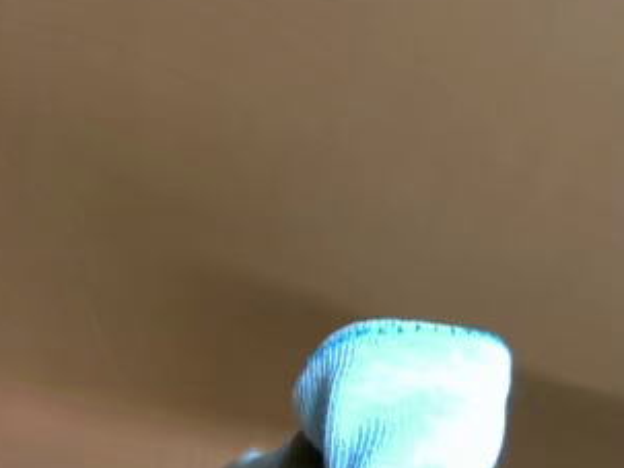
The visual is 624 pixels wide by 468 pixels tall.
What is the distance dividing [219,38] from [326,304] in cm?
18.5

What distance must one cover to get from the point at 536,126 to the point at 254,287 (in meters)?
0.194

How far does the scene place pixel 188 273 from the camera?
1.355 feet

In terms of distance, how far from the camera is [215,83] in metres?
0.316

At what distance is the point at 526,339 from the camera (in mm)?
425

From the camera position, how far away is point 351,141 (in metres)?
0.331

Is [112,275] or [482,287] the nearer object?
[482,287]

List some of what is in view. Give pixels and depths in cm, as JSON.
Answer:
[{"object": "flat tan-brown panel", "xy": [305, 99], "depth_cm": 31.7}]

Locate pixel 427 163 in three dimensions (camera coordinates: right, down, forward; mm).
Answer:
(59, -35, 336)

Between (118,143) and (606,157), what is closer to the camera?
(606,157)

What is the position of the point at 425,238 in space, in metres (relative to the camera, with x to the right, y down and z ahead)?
(0.064, 0.002, 0.372)

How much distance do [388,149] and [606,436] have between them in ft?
1.002

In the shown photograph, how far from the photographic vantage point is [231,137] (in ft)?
1.106

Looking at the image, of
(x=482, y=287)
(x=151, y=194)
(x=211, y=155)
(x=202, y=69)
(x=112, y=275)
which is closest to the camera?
(x=202, y=69)

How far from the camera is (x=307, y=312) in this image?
42.6 cm

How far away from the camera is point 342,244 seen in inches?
15.06

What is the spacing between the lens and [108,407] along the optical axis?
524 millimetres

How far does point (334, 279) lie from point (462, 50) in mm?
165
